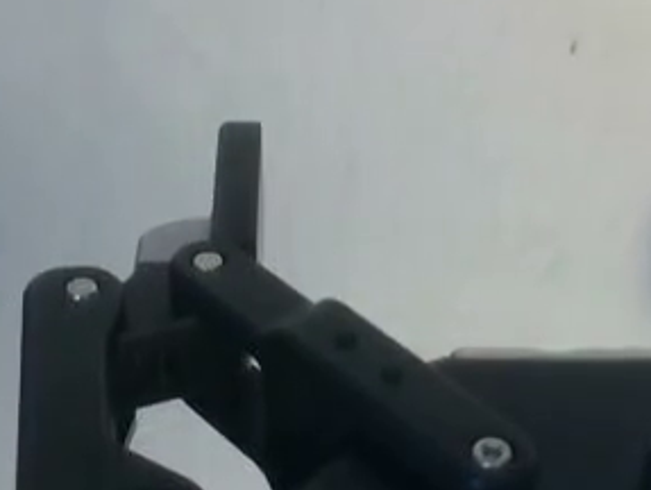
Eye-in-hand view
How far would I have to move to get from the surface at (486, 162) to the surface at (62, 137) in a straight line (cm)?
13.8 cm
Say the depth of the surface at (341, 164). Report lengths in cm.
I'd say 45.7 cm.
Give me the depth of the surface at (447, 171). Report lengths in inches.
It's roughly 18.1 in from the lens.
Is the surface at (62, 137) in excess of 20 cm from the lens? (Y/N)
Y.
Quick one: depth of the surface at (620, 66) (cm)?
The depth is 43.9 cm.
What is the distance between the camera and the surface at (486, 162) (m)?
About 0.457 m.
